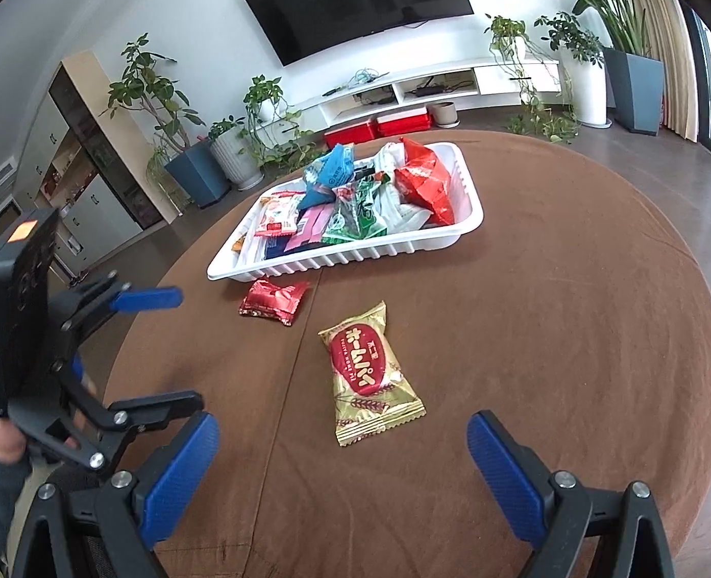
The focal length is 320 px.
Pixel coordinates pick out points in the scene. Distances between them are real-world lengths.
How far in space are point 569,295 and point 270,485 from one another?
225 mm

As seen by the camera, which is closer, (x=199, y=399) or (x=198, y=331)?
(x=199, y=399)

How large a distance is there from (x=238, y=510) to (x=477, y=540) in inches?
5.44

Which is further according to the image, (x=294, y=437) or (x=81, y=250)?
(x=81, y=250)

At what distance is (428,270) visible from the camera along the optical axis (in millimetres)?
237

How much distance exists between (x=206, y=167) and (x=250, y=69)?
2.777 ft

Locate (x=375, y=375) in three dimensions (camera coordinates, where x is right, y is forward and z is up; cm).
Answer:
(1.1, 16.8, -4.7)

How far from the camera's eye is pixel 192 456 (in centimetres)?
7.8

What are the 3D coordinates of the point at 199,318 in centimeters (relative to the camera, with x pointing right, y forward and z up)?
(-17.0, 31.1, -2.9)

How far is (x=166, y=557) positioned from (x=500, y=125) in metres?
2.10

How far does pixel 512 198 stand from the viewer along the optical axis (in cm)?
26.9

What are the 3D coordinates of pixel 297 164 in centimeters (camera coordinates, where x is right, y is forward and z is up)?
(-37.6, 194.8, 83.6)

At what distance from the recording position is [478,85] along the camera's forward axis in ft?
4.64

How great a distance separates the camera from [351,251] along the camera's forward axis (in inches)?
10.21

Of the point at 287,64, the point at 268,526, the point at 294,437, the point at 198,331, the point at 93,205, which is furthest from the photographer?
the point at 93,205

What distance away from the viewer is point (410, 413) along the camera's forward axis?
0.16 m

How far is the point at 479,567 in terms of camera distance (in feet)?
0.29

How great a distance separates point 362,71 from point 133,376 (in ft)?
6.85

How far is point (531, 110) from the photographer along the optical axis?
1.38 metres

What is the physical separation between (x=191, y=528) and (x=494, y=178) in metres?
0.41

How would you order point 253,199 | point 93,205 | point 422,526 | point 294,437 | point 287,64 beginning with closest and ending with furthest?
point 422,526, point 294,437, point 253,199, point 287,64, point 93,205

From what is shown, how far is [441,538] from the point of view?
106 mm

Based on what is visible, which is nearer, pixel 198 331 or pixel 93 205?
pixel 198 331
